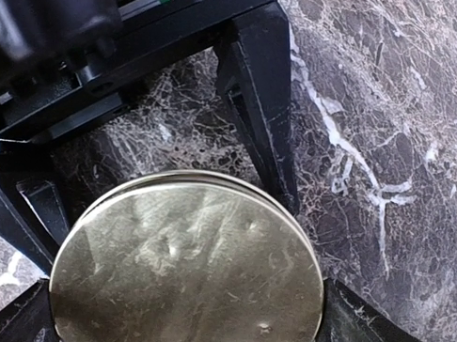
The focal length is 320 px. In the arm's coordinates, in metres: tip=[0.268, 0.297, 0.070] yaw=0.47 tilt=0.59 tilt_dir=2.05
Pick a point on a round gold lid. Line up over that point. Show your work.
Round gold lid: pixel (179, 269)
Where the gripper would land: (186, 301)
Error right in the image ≈ -0.002 m
Error up in the image ≈ 0.014 m
Image right, in the arm's axes = (cos(yaw), sin(yaw)) = (cos(0.47), sin(0.47)) = (0.892, 0.453)
Image up, in the arm's axes = (-sin(yaw), cos(yaw)) = (-0.453, 0.892)
Move = error right × image right + error up × image up = -0.002 × (0.892, 0.453) + 0.014 × (-0.453, 0.892) = (-0.008, 0.012) m
New position = tip + move = (0.268, 0.297) + (-0.008, 0.012) = (0.260, 0.309) m
Distance to move = √((-0.008)² + 0.012²) = 0.014 m
Lined up before moving (within 0.02 m)? 0.014 < 0.02, so yes
